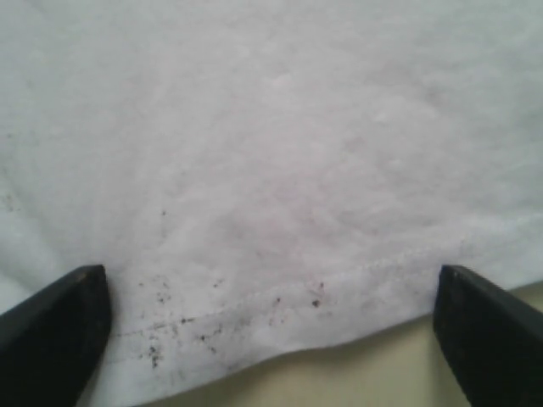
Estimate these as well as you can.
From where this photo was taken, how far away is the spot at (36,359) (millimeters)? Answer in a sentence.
The camera sees the spot at (36,359) at a depth of 86 mm.
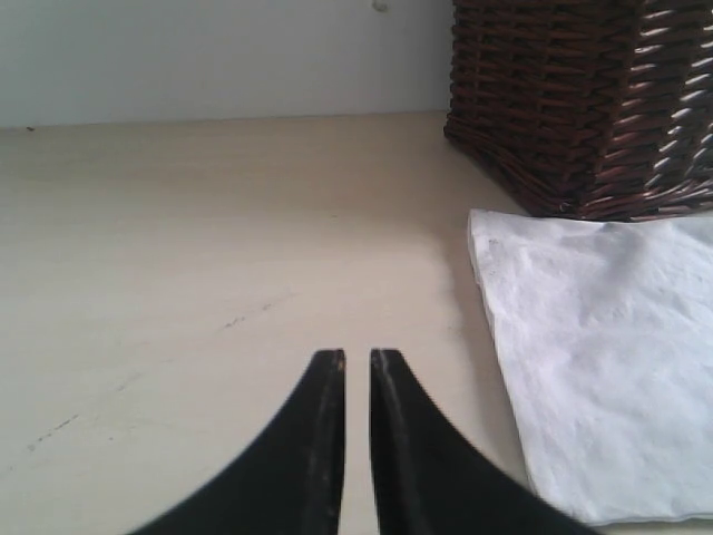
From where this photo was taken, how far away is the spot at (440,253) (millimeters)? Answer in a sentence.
The camera sees the spot at (440,253) at a depth of 441 mm.
